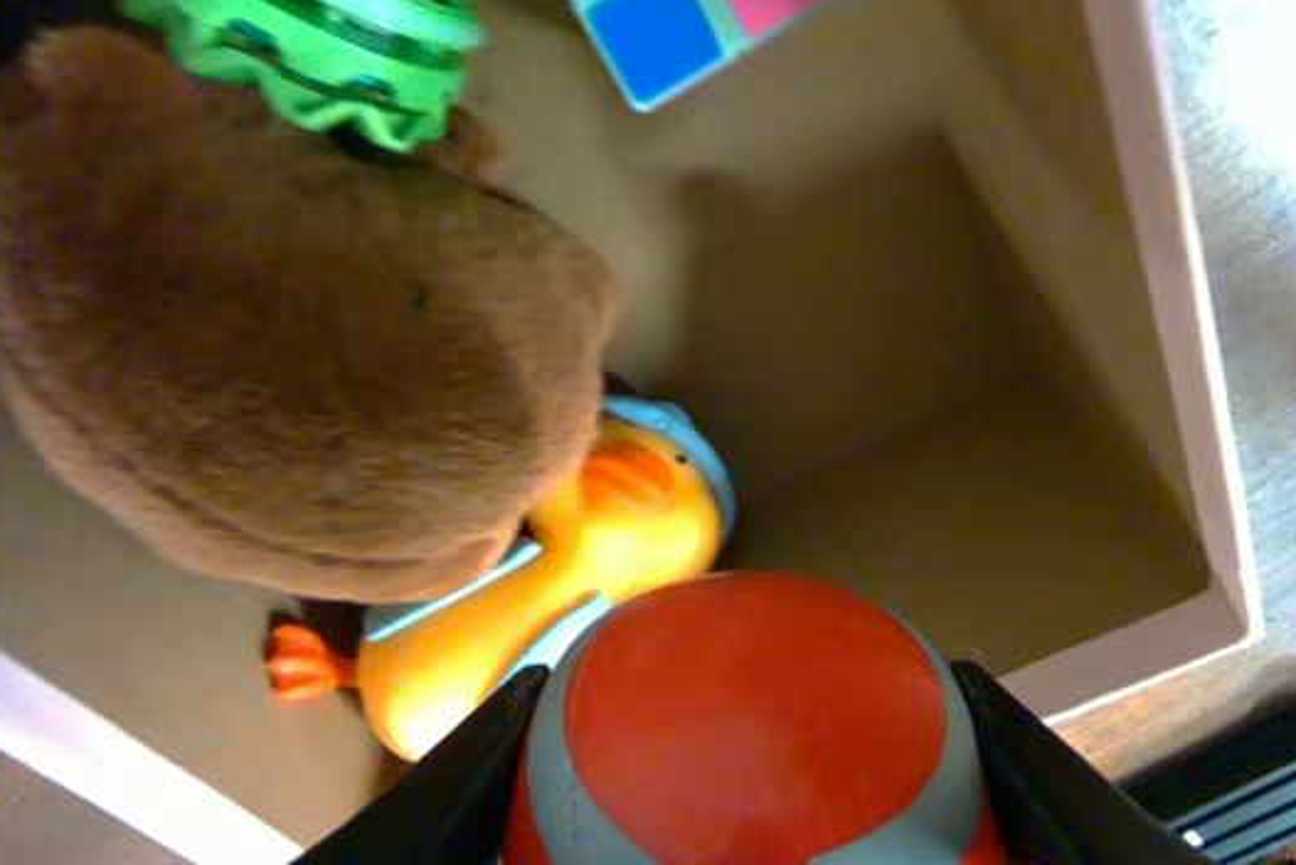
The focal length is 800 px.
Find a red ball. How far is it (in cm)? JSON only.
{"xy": [750, 733], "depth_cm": 7.1}
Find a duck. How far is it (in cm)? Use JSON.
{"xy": [631, 528], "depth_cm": 17.7}
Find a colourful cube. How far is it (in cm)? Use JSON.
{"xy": [673, 25], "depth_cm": 12.0}
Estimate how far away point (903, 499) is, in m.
0.202
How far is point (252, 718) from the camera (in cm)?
15.8
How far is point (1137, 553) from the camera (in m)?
0.154
